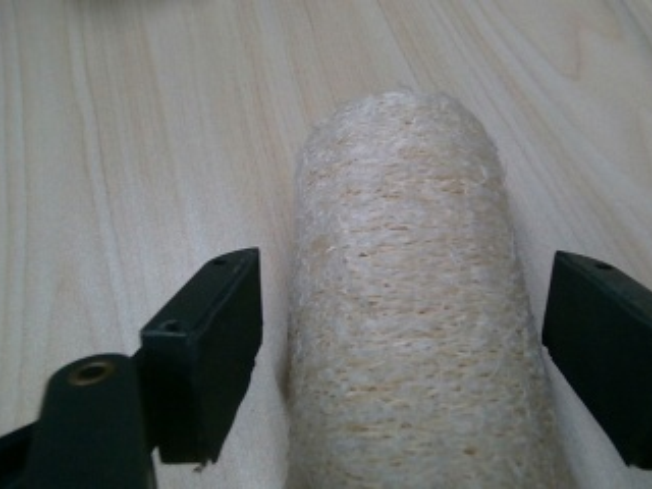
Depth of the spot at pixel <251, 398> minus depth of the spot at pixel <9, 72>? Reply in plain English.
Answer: Something like -0.054 m.
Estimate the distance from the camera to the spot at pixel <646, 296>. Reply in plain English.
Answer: Roughly 0.068 m from the viewpoint.
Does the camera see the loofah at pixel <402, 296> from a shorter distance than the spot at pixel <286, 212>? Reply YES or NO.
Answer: YES.
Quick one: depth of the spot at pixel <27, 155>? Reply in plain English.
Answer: 0.151 m or so.
